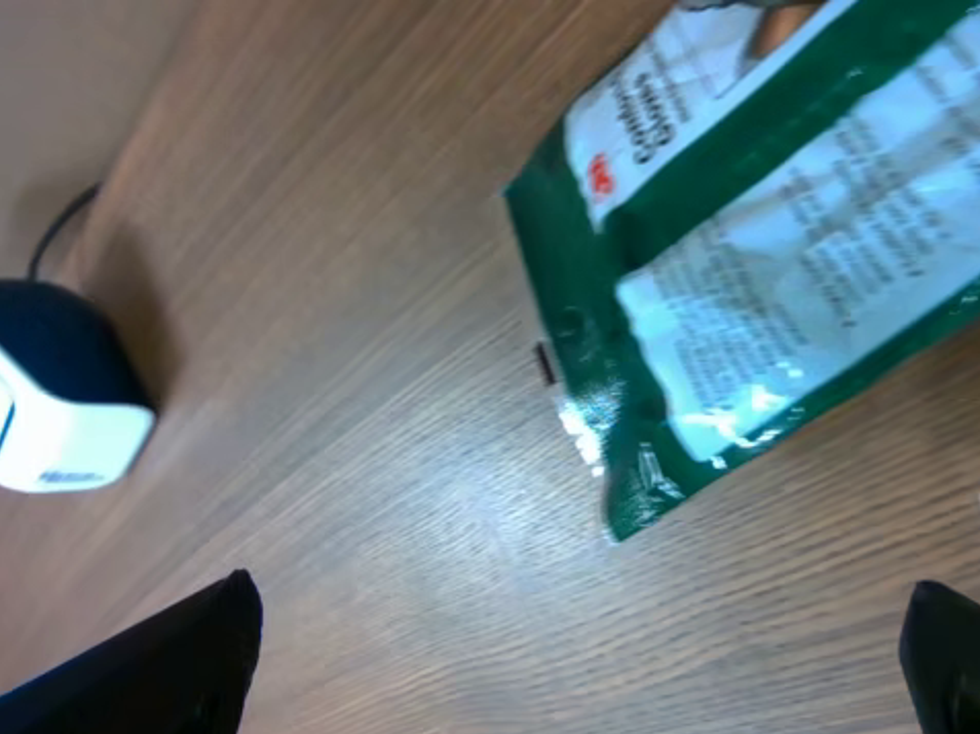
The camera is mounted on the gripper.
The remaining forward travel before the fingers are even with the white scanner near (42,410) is 0.237 m.
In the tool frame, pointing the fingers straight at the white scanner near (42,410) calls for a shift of 0.290 m left and 0.096 m down.
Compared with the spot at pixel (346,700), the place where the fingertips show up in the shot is higher.
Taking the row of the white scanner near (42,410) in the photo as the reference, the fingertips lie below it.
